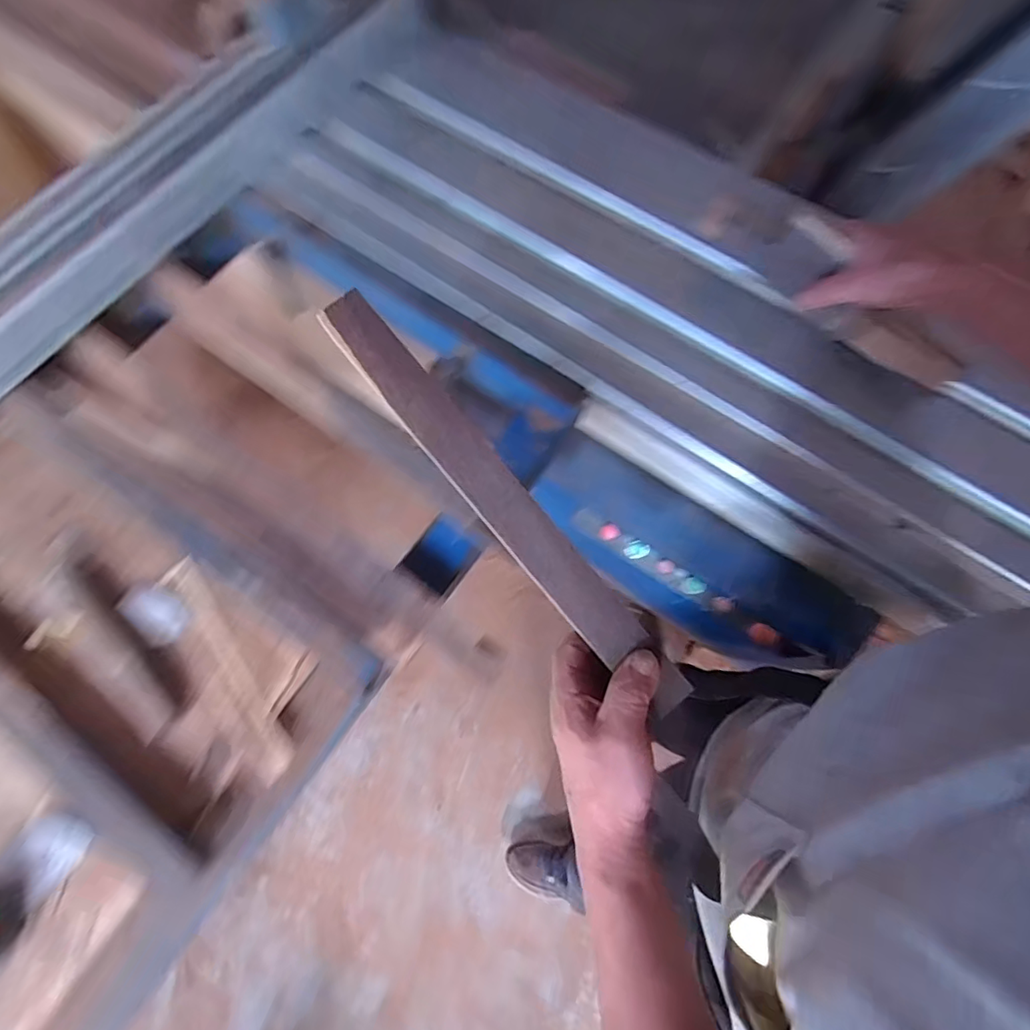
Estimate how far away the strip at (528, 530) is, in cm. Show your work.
Endpoints: (334, 303), (677, 705)
Real span: about 36.2 cm
Apparent span = sqrt((677 - 334)^2 + (705 - 303)^2) = 528 px
Focal length: about 510 px
Distance from the camera = focal length * real span / apparent span = 510 * 36.2 / 528 = 35.0 cm
